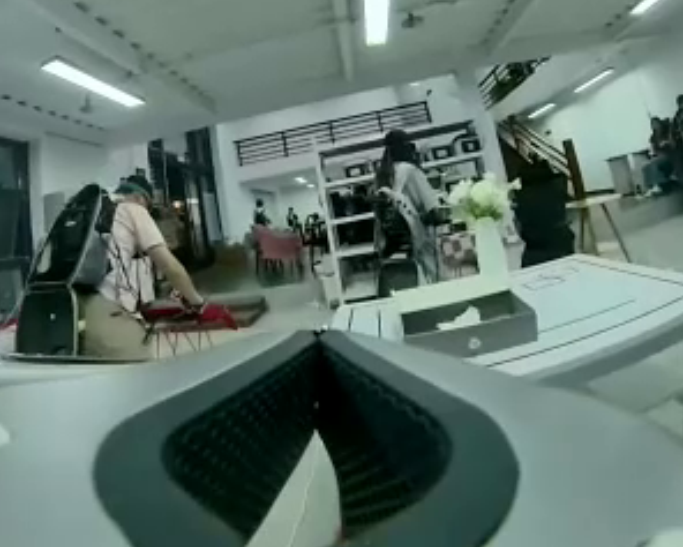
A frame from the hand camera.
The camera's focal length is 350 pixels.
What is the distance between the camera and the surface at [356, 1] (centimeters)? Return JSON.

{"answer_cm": 225}

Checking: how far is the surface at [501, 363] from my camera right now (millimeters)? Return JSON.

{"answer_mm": 565}

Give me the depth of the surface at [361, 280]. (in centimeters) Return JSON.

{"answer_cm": 423}

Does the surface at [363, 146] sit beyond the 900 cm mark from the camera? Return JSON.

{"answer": false}

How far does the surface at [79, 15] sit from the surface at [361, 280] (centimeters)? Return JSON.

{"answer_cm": 384}

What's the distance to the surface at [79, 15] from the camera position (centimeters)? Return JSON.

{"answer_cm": 165}

